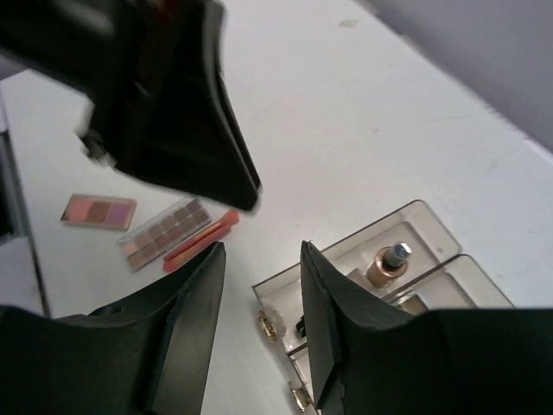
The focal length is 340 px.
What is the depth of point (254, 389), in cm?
38.0
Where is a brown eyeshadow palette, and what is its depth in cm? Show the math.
Position in the image: (143, 245)
Edges: (125, 256), (202, 207)
Span in the image = sqrt((202 - 125)**2 + (256 - 207)**2) = 91 px
Actual span ~ 12.5 cm
Depth = focal length * actual span / span in the image = 340 * 12.5 / 91 = 46.7 cm
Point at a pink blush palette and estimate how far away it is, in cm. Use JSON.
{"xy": [89, 211], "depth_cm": 49.8}
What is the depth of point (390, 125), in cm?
53.1
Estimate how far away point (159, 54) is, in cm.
16.0
